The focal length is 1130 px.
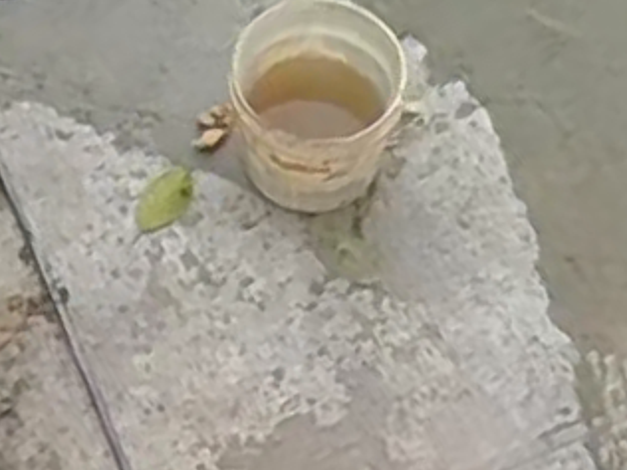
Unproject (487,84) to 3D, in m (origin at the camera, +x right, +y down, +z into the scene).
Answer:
(0.242, -0.211, 1.590)

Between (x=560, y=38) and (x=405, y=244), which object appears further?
(x=560, y=38)

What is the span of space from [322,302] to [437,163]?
26.7 centimetres

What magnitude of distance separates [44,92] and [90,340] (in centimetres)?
38.4

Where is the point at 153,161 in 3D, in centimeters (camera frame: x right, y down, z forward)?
(-21.1, -9.7, 147.8)

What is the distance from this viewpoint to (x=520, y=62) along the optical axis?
1614 mm

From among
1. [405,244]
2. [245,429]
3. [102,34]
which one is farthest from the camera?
[102,34]

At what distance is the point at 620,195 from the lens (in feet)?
4.96

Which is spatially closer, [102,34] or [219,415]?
[219,415]

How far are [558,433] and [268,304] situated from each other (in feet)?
1.22

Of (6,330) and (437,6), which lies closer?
(6,330)

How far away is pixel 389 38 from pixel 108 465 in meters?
0.60

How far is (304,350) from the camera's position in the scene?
4.441 feet

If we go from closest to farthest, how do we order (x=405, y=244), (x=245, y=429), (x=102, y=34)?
(x=245, y=429)
(x=405, y=244)
(x=102, y=34)

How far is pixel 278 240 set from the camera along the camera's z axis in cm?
142.8

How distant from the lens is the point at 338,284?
1.40 m

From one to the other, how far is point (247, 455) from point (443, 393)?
0.800 feet

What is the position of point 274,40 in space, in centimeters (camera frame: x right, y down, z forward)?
(-5.0, -25.1, 145.2)

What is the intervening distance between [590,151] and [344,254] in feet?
1.25

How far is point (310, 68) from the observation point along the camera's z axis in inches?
58.10

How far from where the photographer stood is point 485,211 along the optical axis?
58.26 inches

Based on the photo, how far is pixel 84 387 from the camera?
1.30 meters

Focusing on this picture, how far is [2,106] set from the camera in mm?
1506
